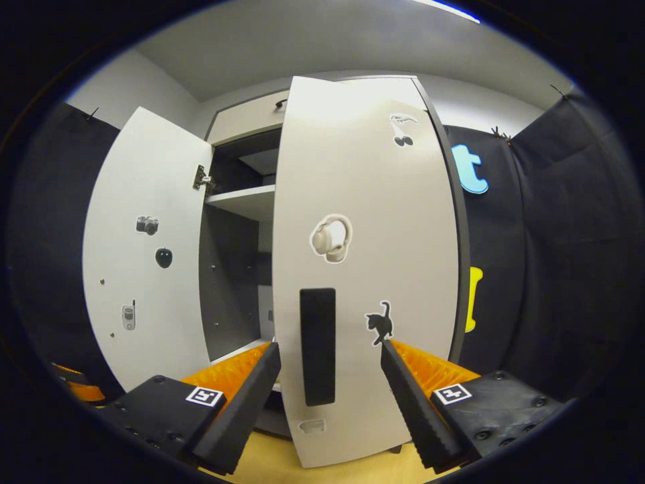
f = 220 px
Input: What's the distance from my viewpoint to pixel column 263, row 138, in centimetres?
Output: Approx. 42.3 centimetres.
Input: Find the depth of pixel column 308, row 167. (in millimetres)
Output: Approx. 238 millimetres.
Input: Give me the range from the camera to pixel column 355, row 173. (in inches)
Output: Approx. 9.9 inches.
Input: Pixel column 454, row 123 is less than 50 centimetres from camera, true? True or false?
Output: False.
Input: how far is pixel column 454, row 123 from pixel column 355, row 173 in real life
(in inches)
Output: Approx. 41.9 inches.
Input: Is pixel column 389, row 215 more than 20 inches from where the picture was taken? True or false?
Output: False.
